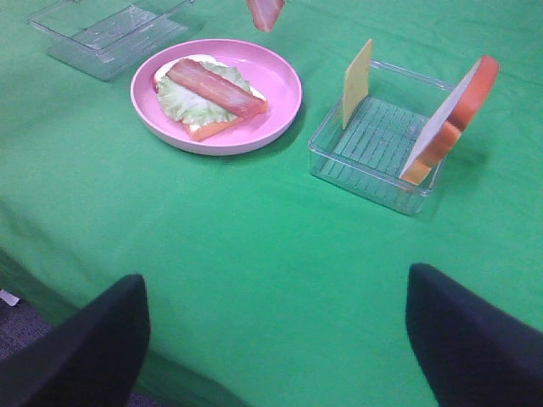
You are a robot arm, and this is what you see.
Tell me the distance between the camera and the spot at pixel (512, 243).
434 millimetres
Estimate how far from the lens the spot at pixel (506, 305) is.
388 millimetres
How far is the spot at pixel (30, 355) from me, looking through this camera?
79 millimetres
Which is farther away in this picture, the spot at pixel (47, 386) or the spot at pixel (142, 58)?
the spot at pixel (142, 58)
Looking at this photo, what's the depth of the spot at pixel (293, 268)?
395 millimetres
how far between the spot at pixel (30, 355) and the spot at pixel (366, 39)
676 millimetres
